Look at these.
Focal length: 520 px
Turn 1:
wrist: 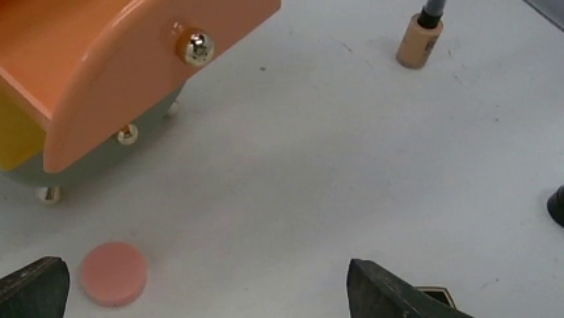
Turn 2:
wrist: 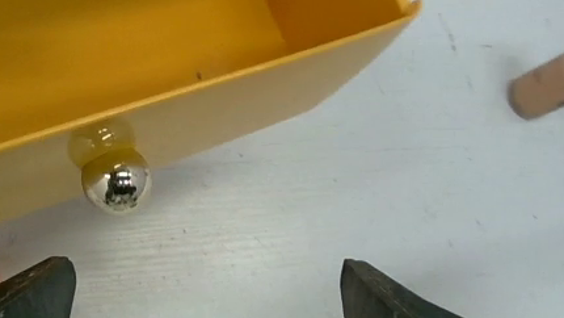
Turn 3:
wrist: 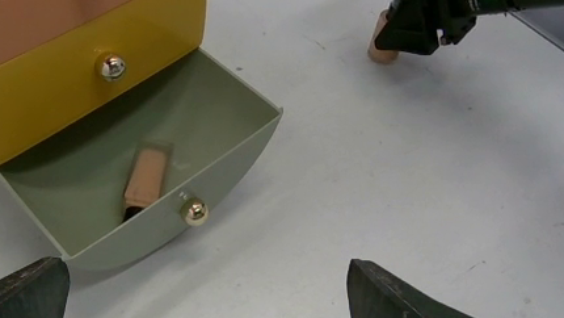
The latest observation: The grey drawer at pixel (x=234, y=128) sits 13.0 inches from the gripper's fingertips.
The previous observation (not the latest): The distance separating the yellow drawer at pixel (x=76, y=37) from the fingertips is 4.8 inches.
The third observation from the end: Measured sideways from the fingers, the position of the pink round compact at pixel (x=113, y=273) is 3.5 inches left.
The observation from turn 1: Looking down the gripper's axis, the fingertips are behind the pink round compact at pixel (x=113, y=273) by 6.0 inches.
